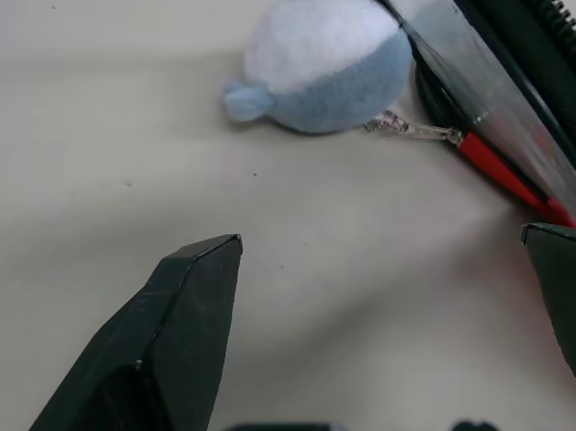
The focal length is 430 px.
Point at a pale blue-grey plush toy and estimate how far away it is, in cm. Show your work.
Location: (329, 57)
Endpoints: (249, 47), (408, 75)
Apparent size = √((408 − 249)² + (75 − 47)²) = 161 px
Physical size ≈ 7.4 cm
Distance from the camera = focal length × physical size ÷ apparent size = 430 × 7.4 ÷ 161 = 19.8 cm
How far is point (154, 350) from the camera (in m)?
0.06
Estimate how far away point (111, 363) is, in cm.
5.8
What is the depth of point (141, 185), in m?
0.18
